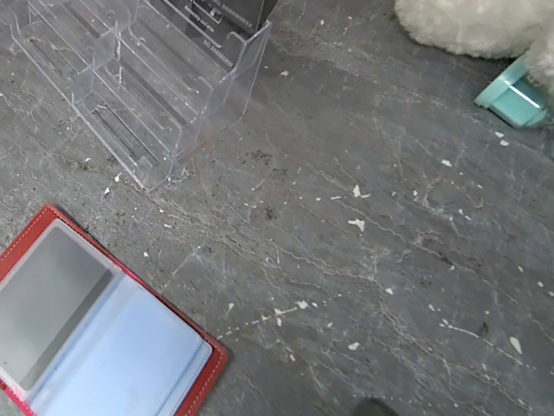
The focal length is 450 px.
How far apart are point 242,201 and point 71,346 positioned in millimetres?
154

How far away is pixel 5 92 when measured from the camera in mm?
332

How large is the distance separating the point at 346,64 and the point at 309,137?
0.08m

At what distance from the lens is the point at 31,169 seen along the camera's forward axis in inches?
12.37

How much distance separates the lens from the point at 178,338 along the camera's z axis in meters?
0.29

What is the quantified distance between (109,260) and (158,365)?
2.79 inches

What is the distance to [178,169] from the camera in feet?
1.14

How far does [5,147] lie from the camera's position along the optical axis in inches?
12.36

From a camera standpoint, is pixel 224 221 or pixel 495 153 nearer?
pixel 224 221

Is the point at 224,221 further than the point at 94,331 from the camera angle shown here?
Yes

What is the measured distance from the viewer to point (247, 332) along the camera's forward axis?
315 millimetres

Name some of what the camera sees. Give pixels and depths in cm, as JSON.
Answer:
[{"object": "card holder", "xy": [92, 357], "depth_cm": 27.3}, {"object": "grey card", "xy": [43, 307], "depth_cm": 27.4}, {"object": "table", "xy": [421, 314], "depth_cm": 35.2}]

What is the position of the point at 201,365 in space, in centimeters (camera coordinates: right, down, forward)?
(-4.9, 9.1, 29.1)

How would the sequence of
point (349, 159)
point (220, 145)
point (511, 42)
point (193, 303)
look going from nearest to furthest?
1. point (193, 303)
2. point (220, 145)
3. point (349, 159)
4. point (511, 42)

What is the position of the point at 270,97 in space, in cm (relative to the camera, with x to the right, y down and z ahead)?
(-0.8, -8.7, 39.2)

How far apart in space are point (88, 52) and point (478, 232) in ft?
1.09

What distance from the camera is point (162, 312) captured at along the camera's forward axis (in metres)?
0.29

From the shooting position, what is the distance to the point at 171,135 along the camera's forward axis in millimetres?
356
